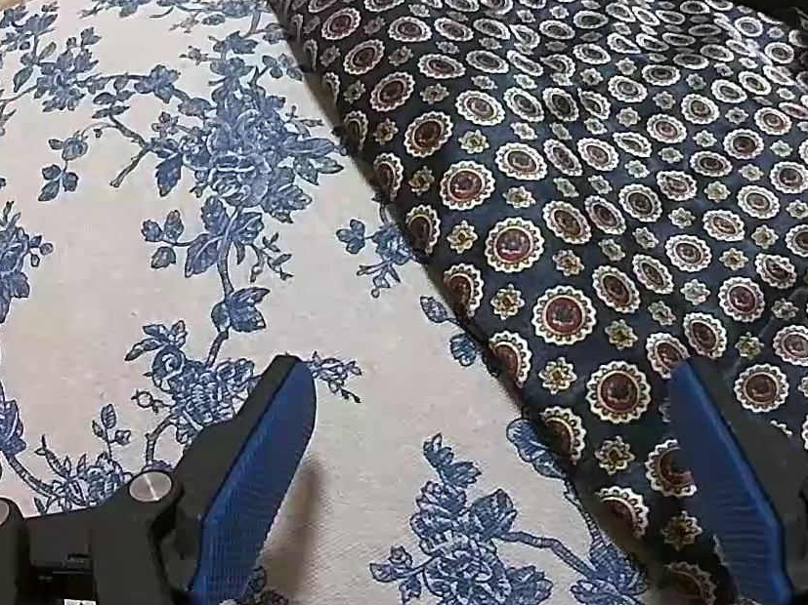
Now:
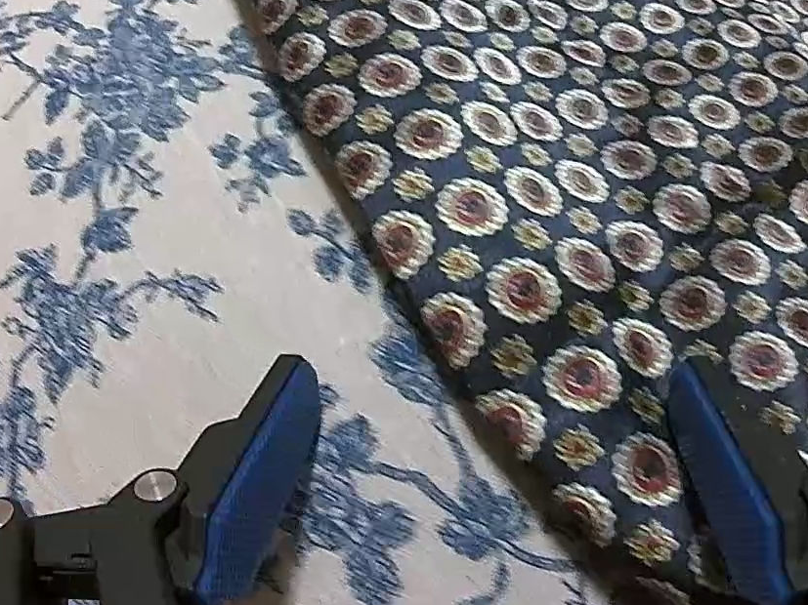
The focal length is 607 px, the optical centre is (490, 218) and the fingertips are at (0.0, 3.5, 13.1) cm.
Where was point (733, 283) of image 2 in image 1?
[792, 366]
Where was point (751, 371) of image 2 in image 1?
out of view
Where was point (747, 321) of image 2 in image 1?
out of view
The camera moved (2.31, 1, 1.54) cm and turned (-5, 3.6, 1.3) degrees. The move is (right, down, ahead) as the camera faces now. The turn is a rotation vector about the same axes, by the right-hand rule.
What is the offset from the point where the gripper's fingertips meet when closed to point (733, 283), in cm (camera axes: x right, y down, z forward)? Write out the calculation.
In image 1: (792, 366)
Lens distortion: too large to triangulate
Depth by eye ≈ 15.4 cm
Right of the camera ≈ 6.6 cm
Down from the camera ≈ 1.8 cm
Offset = (right, down, depth) - fingertips = (6.6, 1.8, 15.4) - (0.0, 3.5, 13.1) = (6.6, -1.7, 2.3) cm
Would the fingertips close on that exact spot? no
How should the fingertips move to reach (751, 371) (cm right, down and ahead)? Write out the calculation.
In image 1: out of view, so can't triangulate
Depth by eye ≈ 13.7 cm
Right of the camera ≈ 6.5 cm
Down from the camera ≈ 3.8 cm
Offset = (right, down, depth) - fingertips = (6.5, 3.8, 13.7) - (0.0, 3.5, 13.1) = (6.5, 0.3, 0.6) cm
Would the fingertips close on that exact spot? no
